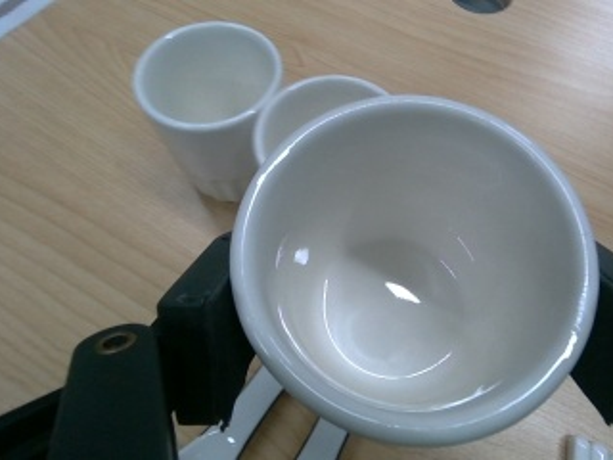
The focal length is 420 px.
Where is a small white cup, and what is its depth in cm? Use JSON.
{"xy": [320, 92], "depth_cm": 17.9}
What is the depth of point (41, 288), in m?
0.203
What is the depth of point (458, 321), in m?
0.092
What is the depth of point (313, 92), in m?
0.177
